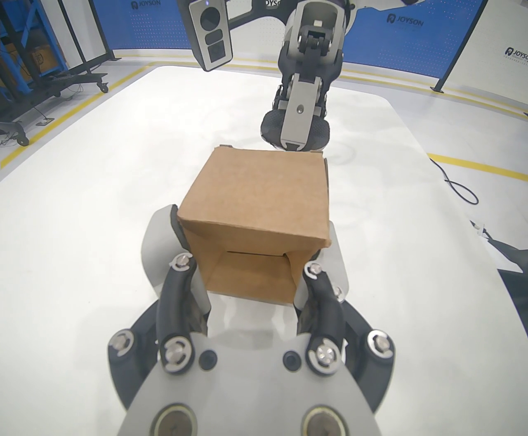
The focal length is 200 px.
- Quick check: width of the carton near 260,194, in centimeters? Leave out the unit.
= 7.3
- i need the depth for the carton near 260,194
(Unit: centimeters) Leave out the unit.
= 11.0
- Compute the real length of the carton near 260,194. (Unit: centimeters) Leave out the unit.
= 10.8
